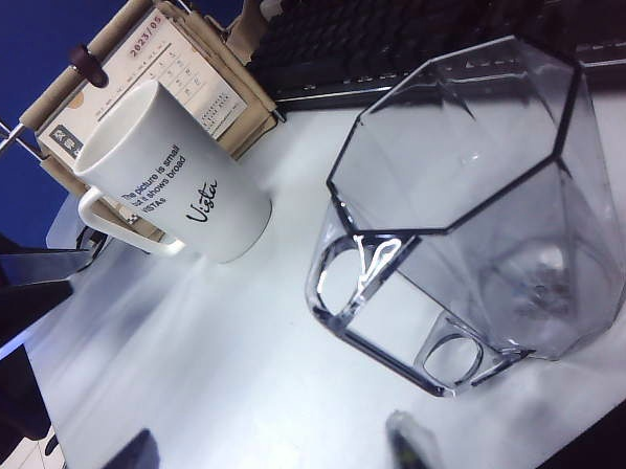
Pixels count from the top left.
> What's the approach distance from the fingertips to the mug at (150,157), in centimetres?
22.0 cm
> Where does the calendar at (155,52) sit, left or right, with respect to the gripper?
left
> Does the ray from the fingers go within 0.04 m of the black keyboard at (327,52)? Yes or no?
yes
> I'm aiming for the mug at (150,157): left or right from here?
left
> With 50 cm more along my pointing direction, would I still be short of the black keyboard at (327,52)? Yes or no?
no
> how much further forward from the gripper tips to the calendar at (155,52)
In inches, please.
15.4 in
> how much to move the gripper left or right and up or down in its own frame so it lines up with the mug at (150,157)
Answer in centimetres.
left by 9.9 cm and down by 2.5 cm
